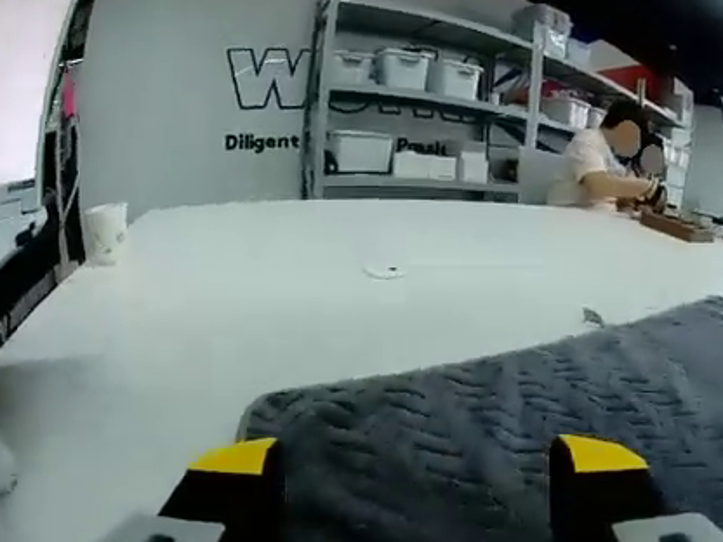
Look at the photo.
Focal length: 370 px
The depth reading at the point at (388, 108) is 267 cm.
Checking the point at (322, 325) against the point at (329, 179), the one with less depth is the point at (322, 325).
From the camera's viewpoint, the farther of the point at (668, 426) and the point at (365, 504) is the point at (668, 426).
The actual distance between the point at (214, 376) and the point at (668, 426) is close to 34 cm.
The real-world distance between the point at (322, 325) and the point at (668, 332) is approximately 39 cm.
